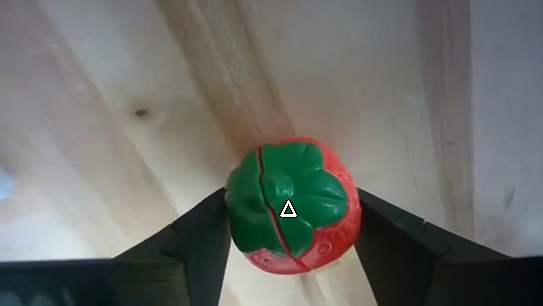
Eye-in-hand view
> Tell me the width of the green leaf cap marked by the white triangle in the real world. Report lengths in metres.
0.036 m
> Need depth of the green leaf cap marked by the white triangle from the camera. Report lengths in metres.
0.079 m
